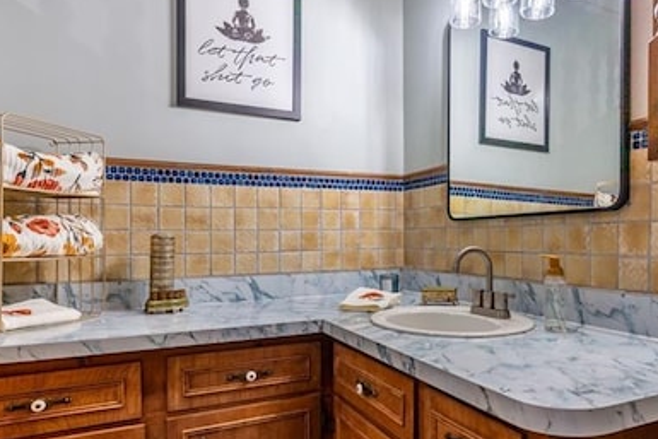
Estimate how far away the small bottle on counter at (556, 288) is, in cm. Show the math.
Endpoints: (553, 254), (556, 332)
Physical size ≈ 20.3 cm
Size in the image = √((556 − 553)² + (332 − 254)²) = 78 px
Focal length ≈ 520 px
Depth = focal length × physical size ÷ size in the image = 520 × 20.3 ÷ 78 = 135.3 cm
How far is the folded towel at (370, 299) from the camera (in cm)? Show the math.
Endpoints: (341, 300), (399, 300)
Physical size ≈ 19.2 cm
Size in the image = 399 − 341 = 58 px
Depth = focal length × physical size ÷ size in the image = 520 × 19.2 ÷ 58 = 172.1 cm
